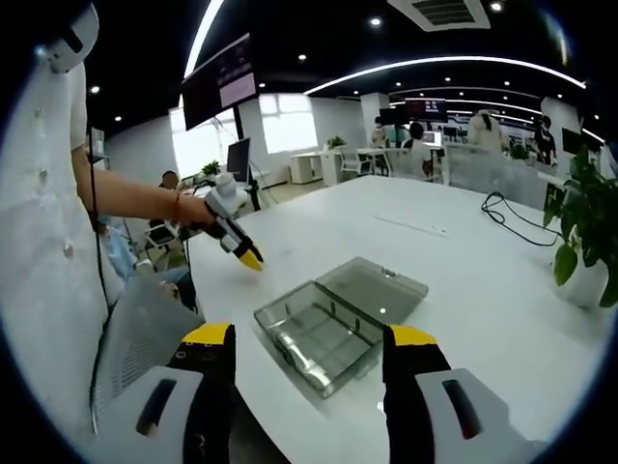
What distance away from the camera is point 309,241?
56.5cm

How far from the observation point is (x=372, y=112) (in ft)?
15.99

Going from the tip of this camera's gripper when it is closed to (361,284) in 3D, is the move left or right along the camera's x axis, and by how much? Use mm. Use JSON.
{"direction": "right", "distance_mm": 84}

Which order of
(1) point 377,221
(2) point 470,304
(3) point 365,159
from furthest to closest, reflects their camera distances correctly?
(3) point 365,159, (1) point 377,221, (2) point 470,304

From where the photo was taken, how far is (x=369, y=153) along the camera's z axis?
3.29m

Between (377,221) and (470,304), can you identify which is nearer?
(470,304)

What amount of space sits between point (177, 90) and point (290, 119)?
3146 mm

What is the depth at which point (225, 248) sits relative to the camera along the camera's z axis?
0.36 meters

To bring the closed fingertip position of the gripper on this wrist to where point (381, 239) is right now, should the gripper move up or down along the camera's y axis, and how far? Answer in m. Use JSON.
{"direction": "up", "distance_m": 0.054}

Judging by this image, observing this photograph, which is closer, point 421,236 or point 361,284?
point 361,284

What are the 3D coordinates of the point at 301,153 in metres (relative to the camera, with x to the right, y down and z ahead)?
(-0.229, -2.323, 5.384)

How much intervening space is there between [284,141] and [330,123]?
170.4cm

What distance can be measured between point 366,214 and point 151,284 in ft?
2.12

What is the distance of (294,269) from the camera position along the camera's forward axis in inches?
17.76

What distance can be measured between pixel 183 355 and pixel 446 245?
21.23 inches

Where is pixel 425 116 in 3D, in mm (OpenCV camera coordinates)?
(1508, -1566, 2019)

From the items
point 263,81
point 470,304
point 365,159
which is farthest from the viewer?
point 263,81

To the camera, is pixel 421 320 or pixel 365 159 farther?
pixel 365 159

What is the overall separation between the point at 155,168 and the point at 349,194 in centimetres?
476.5

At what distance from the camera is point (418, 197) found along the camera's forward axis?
2.540ft

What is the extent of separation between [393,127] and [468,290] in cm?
378.1

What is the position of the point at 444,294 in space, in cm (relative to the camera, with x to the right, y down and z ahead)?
(24.0, 10.3, 29.6)

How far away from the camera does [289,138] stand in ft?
16.70

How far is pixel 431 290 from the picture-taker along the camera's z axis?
12.34 inches

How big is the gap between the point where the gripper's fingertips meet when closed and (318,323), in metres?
0.19

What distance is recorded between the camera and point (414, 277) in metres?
0.35

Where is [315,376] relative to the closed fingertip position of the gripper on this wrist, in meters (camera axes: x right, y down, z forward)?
(0.003, 0.117, 0.092)
